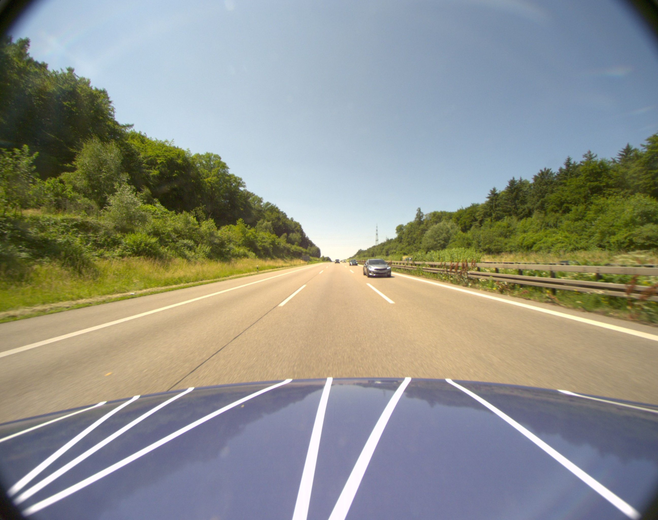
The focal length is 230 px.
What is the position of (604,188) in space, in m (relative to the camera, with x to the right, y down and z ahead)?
(55.02, -14.87, 46.43)

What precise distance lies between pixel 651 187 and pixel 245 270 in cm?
6600

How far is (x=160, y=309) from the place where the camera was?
821 centimetres

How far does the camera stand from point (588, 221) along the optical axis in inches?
1521

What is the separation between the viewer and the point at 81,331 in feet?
19.3

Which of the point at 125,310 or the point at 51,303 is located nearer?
the point at 125,310

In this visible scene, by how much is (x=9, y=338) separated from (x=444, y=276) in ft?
56.3

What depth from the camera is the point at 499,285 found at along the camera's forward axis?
8793mm

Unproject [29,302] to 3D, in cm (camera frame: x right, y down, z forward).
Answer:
(-1147, 150, 882)

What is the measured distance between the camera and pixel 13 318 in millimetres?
6979

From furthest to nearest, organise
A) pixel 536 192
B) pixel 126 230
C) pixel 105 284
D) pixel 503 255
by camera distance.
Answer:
pixel 536 192 > pixel 503 255 > pixel 126 230 > pixel 105 284

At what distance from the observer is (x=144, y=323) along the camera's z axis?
21.0 ft

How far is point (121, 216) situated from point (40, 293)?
11.9 m

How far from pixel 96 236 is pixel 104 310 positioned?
1143cm

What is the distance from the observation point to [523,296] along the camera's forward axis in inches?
326

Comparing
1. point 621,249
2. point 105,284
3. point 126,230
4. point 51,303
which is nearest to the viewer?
point 51,303

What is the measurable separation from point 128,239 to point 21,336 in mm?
15074

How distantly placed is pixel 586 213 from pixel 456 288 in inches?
2015

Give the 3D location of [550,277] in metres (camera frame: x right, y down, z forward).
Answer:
(8.23, 0.55, 8.62)

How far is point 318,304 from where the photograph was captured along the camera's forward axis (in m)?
8.54

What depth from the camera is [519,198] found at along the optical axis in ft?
240

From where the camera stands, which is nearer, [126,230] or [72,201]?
[126,230]

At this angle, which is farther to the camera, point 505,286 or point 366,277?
point 366,277
